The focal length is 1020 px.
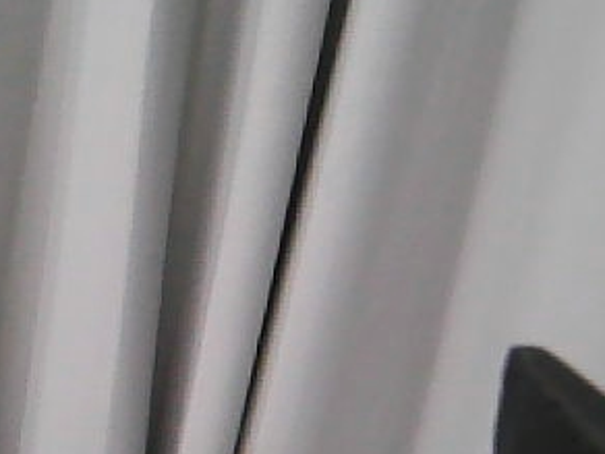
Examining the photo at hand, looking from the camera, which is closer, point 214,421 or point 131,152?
point 131,152

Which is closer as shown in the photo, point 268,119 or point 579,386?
point 579,386

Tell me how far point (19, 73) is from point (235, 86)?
0.145 m

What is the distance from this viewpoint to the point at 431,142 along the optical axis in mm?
664

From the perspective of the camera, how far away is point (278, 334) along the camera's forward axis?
2.205ft

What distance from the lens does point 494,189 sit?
0.680 meters

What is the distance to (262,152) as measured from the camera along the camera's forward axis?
63.2cm

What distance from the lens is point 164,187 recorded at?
0.648 m

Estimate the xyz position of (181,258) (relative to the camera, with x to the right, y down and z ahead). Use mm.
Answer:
(-82, 21, 684)

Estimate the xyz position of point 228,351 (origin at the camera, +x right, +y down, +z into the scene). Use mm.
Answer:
(-48, 81, 668)

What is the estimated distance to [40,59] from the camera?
0.658 metres

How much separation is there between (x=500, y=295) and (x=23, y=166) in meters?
0.329

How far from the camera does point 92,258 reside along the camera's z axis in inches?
25.80

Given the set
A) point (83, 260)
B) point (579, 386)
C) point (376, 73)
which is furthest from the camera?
point (83, 260)

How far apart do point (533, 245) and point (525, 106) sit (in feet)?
0.294

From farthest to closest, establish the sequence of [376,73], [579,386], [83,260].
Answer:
[83,260]
[376,73]
[579,386]

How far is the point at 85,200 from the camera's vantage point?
65.0 centimetres

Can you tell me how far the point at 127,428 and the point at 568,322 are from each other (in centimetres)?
29.5

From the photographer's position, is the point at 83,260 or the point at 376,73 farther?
the point at 83,260

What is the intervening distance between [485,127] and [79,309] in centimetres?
29.1

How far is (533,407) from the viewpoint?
10.4cm

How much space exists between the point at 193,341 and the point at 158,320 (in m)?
0.030

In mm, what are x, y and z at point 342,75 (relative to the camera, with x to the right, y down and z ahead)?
(25, -93, 626)
